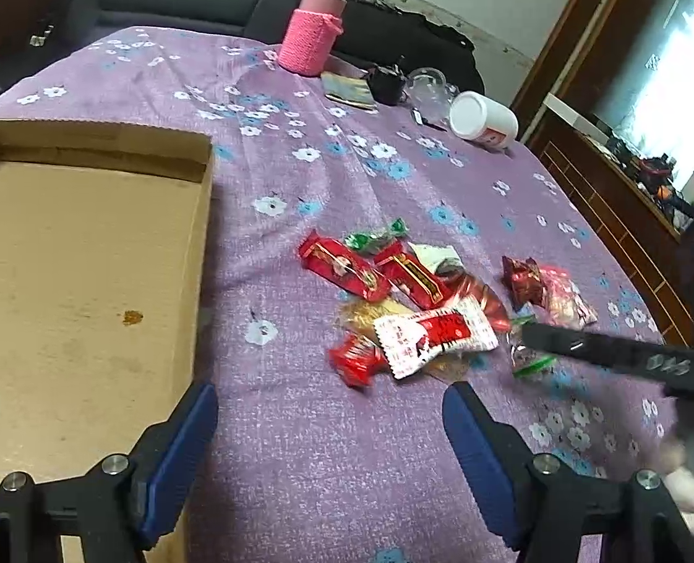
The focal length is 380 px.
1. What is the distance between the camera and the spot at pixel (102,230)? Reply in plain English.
Estimated at 0.207 m.
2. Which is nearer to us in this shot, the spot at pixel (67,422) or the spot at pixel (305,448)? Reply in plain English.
The closer one is the spot at pixel (67,422).
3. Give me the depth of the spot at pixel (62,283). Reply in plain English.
About 0.170 m from the camera.
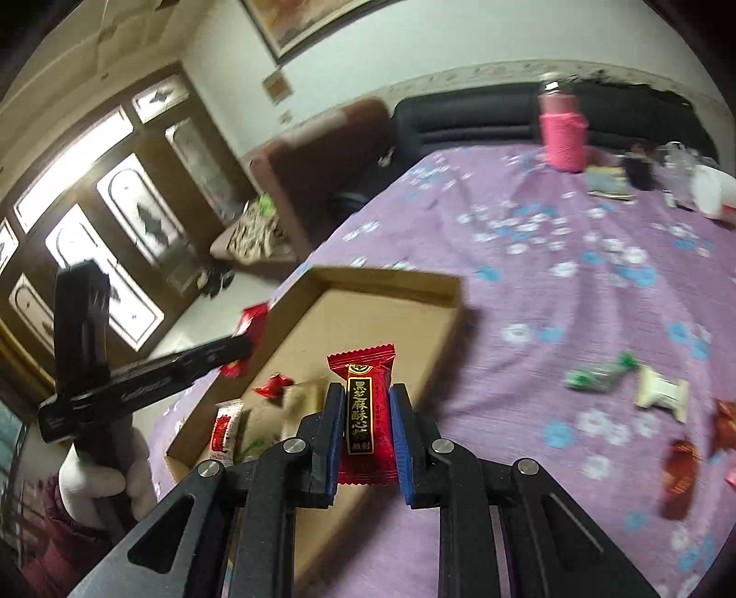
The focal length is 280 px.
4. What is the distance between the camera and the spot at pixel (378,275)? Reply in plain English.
Estimated at 0.304 m.
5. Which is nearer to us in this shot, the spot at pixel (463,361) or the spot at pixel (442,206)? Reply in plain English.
The closer one is the spot at pixel (463,361).
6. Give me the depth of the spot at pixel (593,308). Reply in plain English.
About 0.197 m from the camera.
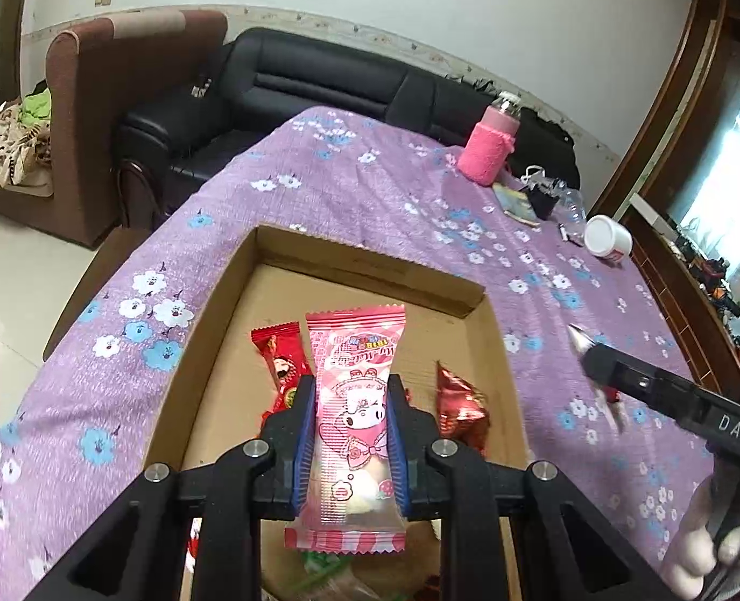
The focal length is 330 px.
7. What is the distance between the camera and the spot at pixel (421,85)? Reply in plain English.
Estimated at 1.228 m.
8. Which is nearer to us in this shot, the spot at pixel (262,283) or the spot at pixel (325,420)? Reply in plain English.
The closer one is the spot at pixel (325,420).
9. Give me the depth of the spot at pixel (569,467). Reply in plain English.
About 0.228 m from the camera.
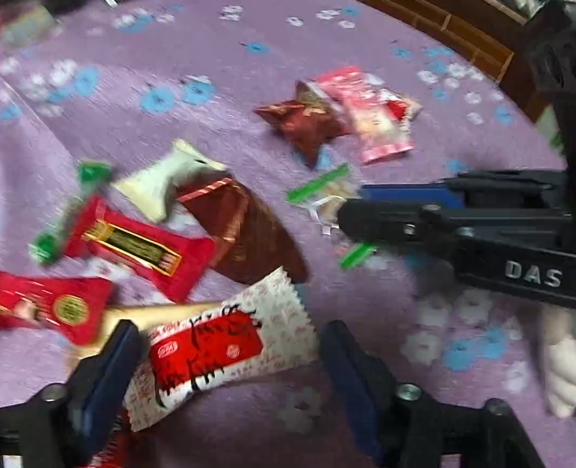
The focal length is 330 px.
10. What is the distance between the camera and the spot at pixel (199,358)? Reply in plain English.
Estimated at 0.108 m.
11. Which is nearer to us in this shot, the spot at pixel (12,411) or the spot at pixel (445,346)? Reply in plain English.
The closer one is the spot at pixel (12,411).
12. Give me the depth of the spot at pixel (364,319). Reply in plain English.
About 0.156 m from the camera.
